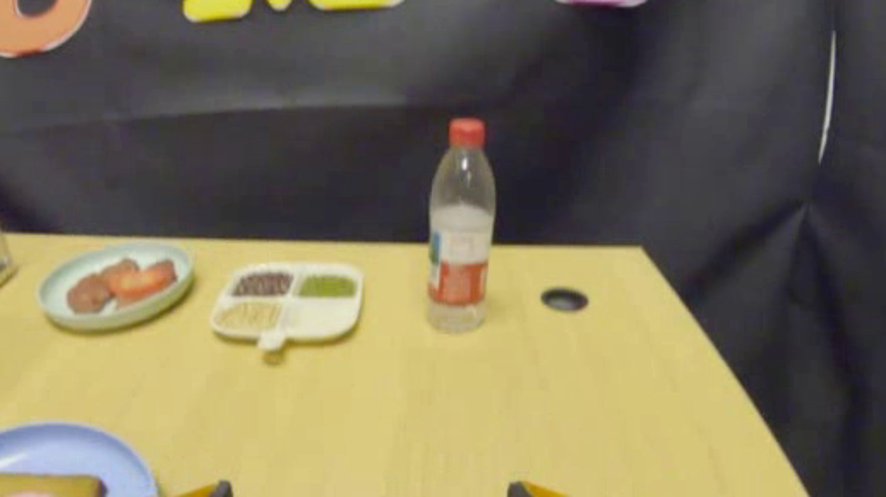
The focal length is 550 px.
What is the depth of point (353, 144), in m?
0.830
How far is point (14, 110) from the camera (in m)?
0.796
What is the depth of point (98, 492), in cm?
31.4
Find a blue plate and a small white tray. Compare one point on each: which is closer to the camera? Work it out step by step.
Blue plate: pixel (55, 448), depth ≈ 35.3 cm
Small white tray: pixel (314, 319), depth ≈ 55.5 cm
Compare the depths: 35.3 < 55.5
Closer: blue plate
